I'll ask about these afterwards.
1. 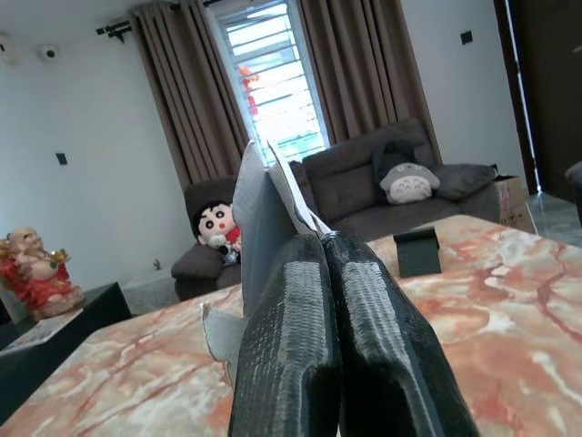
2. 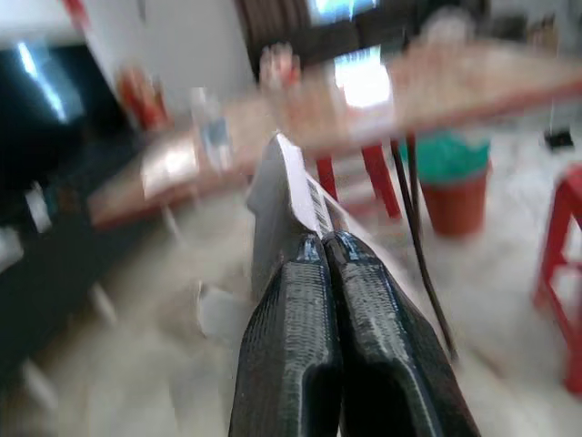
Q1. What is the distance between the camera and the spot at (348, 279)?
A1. approx. 70 mm

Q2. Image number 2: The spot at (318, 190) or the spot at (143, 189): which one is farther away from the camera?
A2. the spot at (143, 189)

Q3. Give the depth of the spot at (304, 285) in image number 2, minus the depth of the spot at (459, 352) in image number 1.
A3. -332 mm

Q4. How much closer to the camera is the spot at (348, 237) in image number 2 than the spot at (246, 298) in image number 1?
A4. 50 mm

